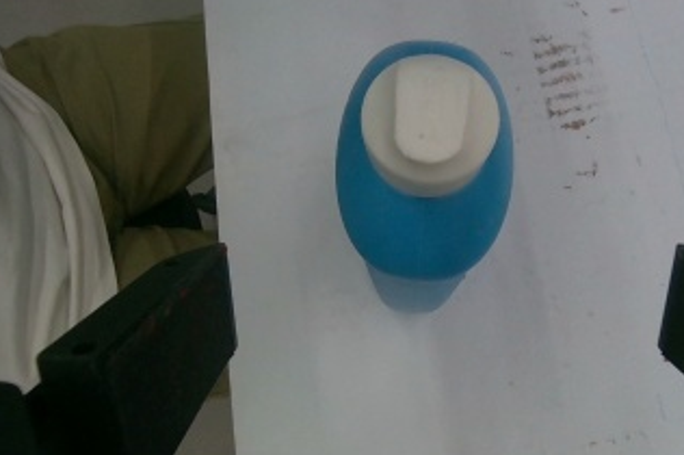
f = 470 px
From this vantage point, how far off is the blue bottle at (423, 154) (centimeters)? 9.8 cm.
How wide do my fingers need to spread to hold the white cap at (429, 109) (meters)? 0.032 m.
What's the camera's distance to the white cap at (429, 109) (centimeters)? 10.0 cm.
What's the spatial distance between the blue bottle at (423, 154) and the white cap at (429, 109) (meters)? 0.010 m.
